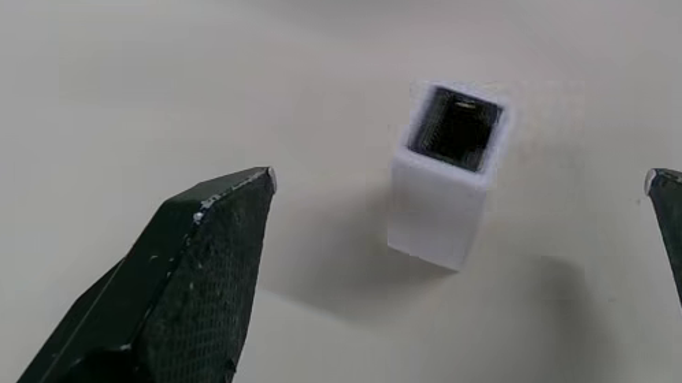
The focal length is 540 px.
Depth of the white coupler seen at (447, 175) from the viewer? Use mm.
Roughly 87 mm
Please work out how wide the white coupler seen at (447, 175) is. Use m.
Roughly 0.016 m
